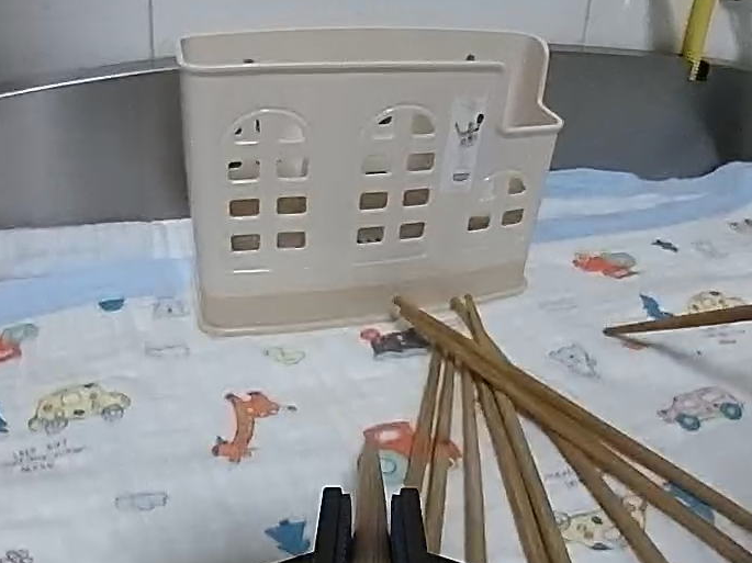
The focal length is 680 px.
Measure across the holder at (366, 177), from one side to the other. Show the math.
Real span ~ 15.4 cm
Edges: (365, 29), (382, 314)
Apparent span = sqrt((382 - 365)**2 + (314 - 29)**2) = 286 px
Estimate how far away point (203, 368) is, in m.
0.327
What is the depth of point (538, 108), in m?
0.358
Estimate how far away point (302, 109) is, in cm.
28.2
